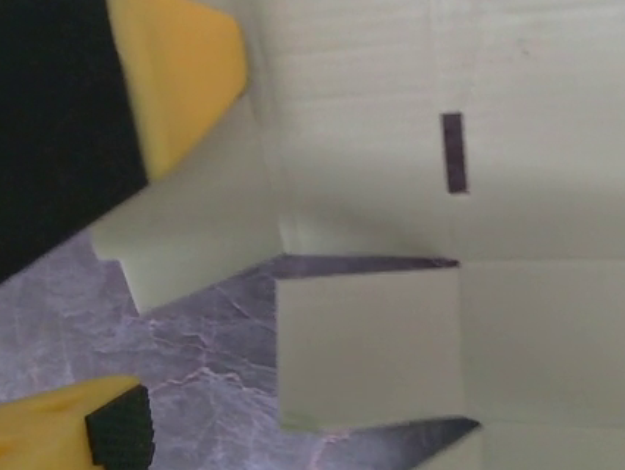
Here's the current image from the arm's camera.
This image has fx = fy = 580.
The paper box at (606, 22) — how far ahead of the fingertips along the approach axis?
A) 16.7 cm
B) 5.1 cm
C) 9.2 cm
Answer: B
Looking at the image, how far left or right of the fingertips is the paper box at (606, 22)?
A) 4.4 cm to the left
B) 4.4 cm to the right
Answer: B
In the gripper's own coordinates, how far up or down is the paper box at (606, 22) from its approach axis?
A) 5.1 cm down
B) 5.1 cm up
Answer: B
